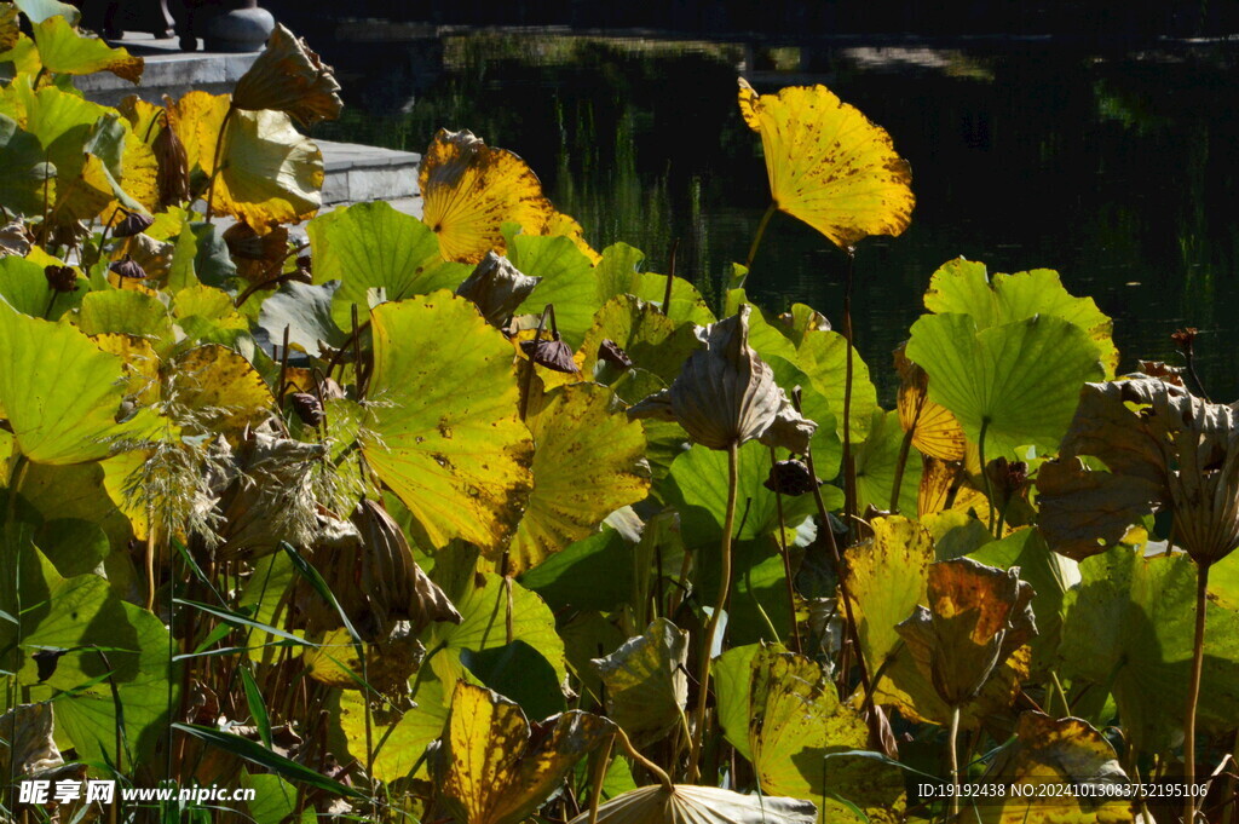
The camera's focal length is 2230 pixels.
Input: Grasp planning: width of the curled dried leaf at (x=290, y=81)? Answer in a sentence.
Output: The width of the curled dried leaf at (x=290, y=81) is 0.19 m.
Input: Compute the norm of the vector from the curled dried leaf at (x=290, y=81) to the green lotus leaf at (x=449, y=420). Answer in a sentence.
Output: The curled dried leaf at (x=290, y=81) and the green lotus leaf at (x=449, y=420) are 1.57 m apart.
